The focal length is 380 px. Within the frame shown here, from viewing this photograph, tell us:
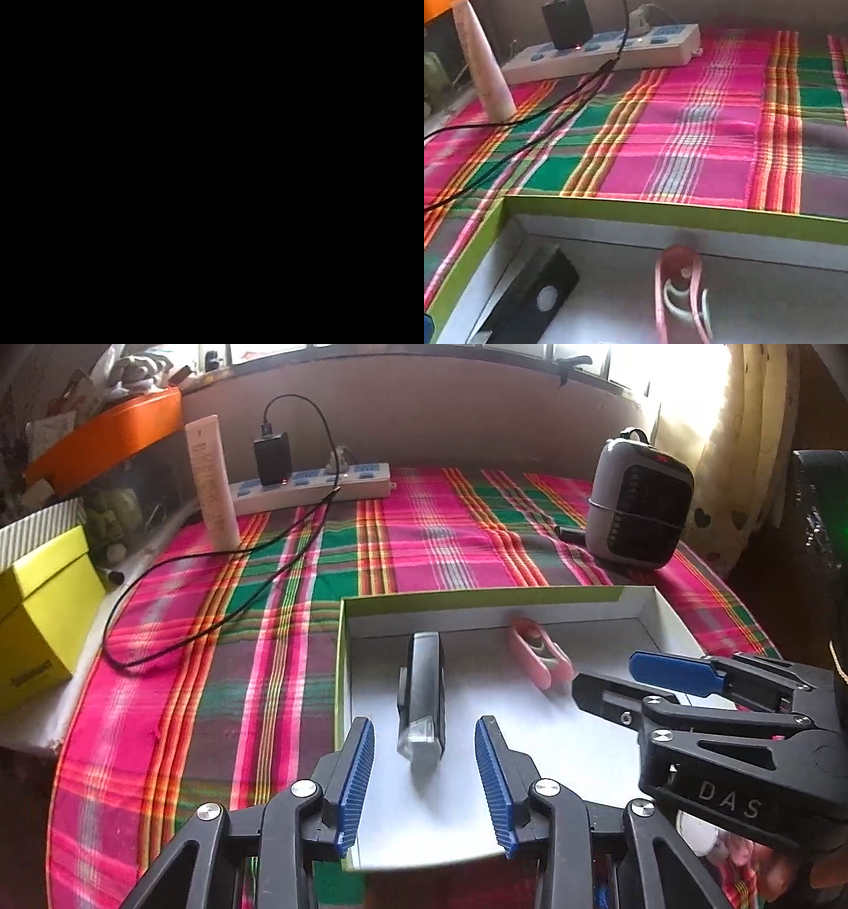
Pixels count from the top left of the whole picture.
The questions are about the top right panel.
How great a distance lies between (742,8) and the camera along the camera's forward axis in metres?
0.48

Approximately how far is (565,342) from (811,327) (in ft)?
0.39

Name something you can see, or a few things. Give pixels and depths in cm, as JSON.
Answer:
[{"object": "black bar-shaped light", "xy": [528, 309], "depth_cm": 16.6}]

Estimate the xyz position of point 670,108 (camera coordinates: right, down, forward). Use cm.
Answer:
(2.8, -5.5, 31.9)

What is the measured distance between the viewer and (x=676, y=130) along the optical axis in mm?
291

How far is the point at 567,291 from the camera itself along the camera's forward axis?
0.19 m

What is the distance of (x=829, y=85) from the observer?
308mm

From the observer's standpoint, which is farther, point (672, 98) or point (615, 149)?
point (672, 98)

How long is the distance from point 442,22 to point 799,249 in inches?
22.03

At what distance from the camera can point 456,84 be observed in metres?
0.54

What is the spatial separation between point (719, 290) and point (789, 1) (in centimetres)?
43.8

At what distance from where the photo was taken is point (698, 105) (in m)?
0.31

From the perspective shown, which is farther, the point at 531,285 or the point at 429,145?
the point at 429,145

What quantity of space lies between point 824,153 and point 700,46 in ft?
0.80

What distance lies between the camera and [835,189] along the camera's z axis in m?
0.21

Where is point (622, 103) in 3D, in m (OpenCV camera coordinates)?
(-0.013, -0.063, 0.344)

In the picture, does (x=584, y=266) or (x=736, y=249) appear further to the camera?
(x=584, y=266)

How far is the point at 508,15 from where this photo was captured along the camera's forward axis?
0.59 m
